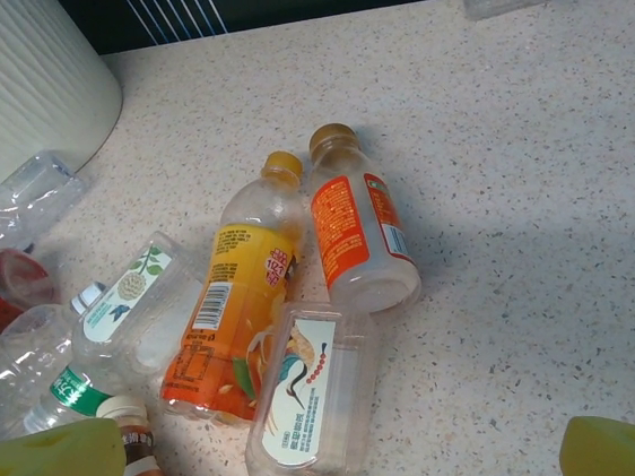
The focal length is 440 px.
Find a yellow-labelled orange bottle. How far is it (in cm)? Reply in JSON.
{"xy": [212, 381], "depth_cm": 25.2}
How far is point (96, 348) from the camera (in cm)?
29.7
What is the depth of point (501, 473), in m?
0.242
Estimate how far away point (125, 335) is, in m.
0.298
